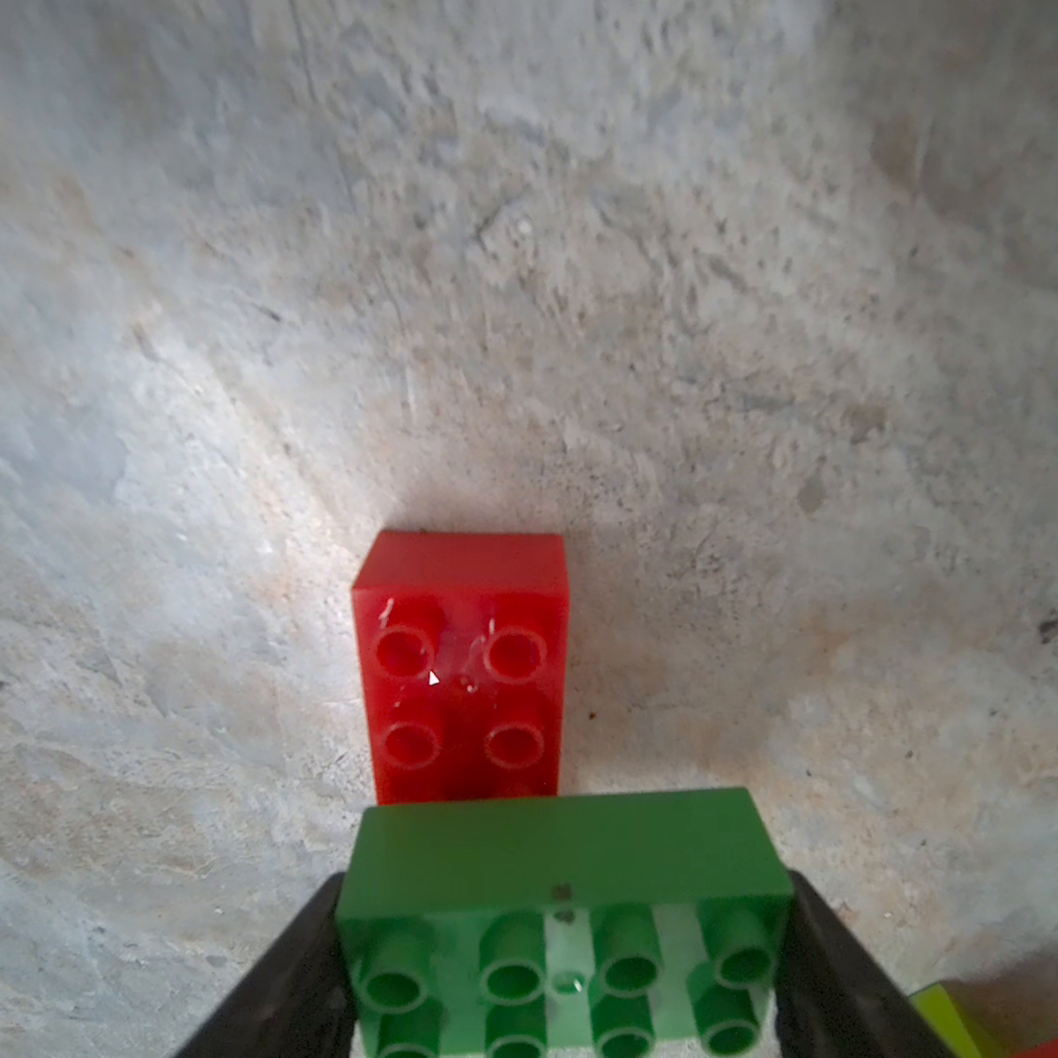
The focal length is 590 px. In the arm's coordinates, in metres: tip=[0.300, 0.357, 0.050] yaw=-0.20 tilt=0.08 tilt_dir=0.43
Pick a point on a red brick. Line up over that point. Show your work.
Red brick: pixel (465, 659)
Where the gripper would land: (558, 897)
Error right in the picture ~ -0.014 m
Error up in the picture ~ 0.035 m
Picture right, in the arm's axes = (cos(yaw), sin(yaw)) = (cos(-0.20), sin(-0.20)) = (0.980, -0.199)
Picture up, in the arm's axes = (-sin(yaw), cos(yaw)) = (0.199, 0.980)
Move = error right * picture right + error up * picture up = -0.014 * (0.980, -0.199) + 0.035 * (0.199, 0.980) = (-0.007, 0.037) m
New position = tip + move = (0.300, 0.357) + (-0.007, 0.037) = (0.293, 0.394) m
Distance to move = sqrt((-0.007)**2 + 0.037**2) = 0.038 m
Already lined up (within 0.02 m)? 0.038 >= 0.02, so no
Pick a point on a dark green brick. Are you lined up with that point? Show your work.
Dark green brick: pixel (560, 853)
Where the gripper would land: (558, 897)
Error right in the picture ~ 0.000 m
Error up in the picture ~ 0.013 m
Picture right, in the arm's axes = (cos(yaw), sin(yaw)) = (cos(-0.20), sin(-0.20)) = (0.980, -0.199)
Picture up, in the arm's axes = (-sin(yaw), cos(yaw)) = (0.199, 0.980)
Move = error right * picture right + error up * picture up = 0.000 * (0.980, -0.199) + 0.013 * (0.199, 0.980) = (0.003, 0.013) m
New position = tip + move = (0.300, 0.357) + (0.003, 0.013) = (0.303, 0.370) m
Distance to move = sqrt(0.003**2 + 0.013**2) = 0.013 m
Lined up (within 0.02 m)? 0.013 < 0.02, so yes
